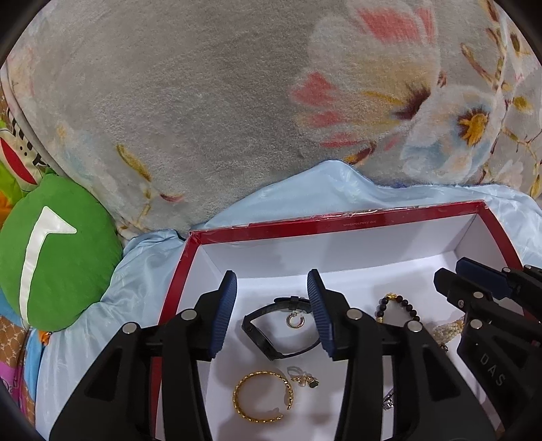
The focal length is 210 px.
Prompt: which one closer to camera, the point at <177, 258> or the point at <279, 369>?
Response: the point at <279, 369>

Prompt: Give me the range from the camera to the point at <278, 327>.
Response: approximately 0.197 meters

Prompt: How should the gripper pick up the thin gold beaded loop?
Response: Gently, with a light pinch.

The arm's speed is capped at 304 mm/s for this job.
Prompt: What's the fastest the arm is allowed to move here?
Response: The arm may move at up to 304 mm/s.

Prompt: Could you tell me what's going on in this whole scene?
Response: A black gripper is over an open white box with a red rim that holds several pieces of jewelry and a black band. The box rests on pale blue fabric, with a grey floral fabric behind it and a round green object on the left.

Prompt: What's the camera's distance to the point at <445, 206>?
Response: approximately 0.150 meters

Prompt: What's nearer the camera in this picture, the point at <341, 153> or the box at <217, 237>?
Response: the box at <217, 237>

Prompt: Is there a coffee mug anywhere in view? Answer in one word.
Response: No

